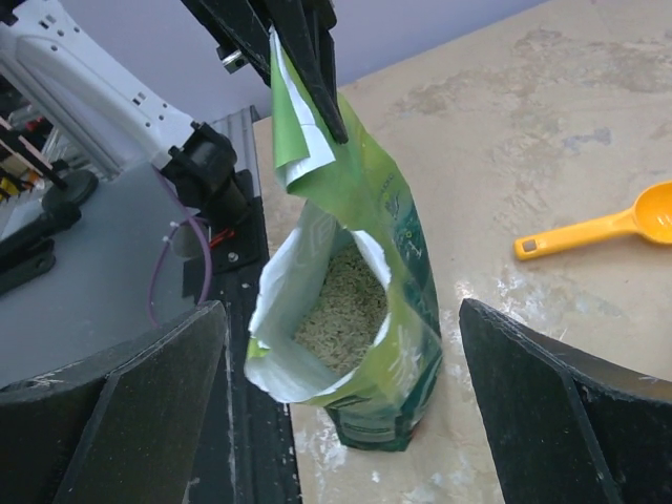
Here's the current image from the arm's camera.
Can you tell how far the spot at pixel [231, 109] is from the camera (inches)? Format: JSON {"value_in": 31.8}
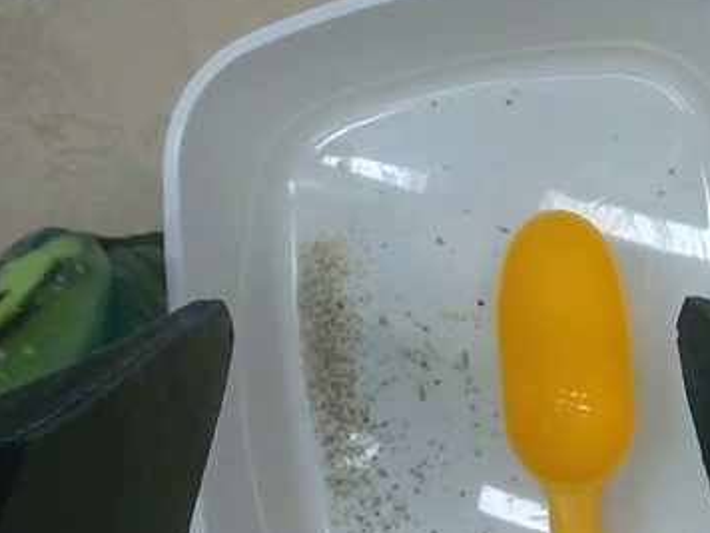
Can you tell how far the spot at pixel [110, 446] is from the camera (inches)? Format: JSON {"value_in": 4.2}
